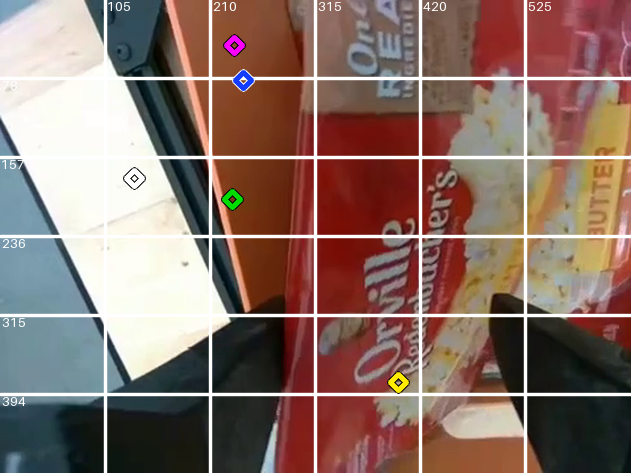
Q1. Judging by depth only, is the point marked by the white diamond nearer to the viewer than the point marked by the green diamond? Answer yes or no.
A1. no

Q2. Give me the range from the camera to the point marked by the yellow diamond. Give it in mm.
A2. 122 mm

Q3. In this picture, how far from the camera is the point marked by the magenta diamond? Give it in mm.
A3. 172 mm

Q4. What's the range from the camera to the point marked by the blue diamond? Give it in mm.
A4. 175 mm

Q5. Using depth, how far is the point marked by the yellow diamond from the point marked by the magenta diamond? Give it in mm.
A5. 140 mm

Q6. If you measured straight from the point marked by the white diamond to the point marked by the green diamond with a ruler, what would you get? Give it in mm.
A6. 177 mm

